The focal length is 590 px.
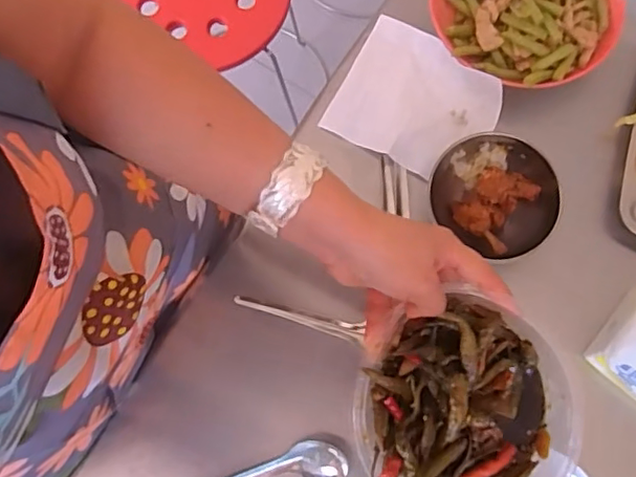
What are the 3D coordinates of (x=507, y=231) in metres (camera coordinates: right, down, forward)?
(0.181, -0.007, 0.539)

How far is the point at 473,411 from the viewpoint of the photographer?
0.420 m

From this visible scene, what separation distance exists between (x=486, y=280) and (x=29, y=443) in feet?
1.059

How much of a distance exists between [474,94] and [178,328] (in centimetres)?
41.9

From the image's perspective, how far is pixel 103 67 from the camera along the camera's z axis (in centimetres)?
33.1

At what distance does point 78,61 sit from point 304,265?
465mm

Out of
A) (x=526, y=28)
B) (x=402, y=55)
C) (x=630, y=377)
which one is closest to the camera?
(x=630, y=377)

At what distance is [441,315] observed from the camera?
40.4cm

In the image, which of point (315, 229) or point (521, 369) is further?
point (521, 369)

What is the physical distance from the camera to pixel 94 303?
414 millimetres

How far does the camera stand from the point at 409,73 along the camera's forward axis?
615 mm

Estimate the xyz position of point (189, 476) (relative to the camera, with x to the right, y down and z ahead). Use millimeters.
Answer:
(-119, 225, 582)

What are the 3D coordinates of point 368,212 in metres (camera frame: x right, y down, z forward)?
(0.033, -0.017, 0.374)

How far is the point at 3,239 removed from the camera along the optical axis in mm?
254

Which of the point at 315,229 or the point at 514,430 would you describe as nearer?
the point at 315,229

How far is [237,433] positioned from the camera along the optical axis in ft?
2.152

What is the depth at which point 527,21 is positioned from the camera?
55.8 centimetres

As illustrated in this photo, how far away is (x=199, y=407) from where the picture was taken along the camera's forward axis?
0.668 metres

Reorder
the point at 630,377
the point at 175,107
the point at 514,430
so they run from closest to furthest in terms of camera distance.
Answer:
1. the point at 175,107
2. the point at 514,430
3. the point at 630,377

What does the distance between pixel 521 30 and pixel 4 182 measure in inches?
19.32

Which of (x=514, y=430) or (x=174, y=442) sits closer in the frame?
(x=514, y=430)

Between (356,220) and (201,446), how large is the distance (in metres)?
0.391

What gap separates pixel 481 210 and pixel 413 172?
8.8cm
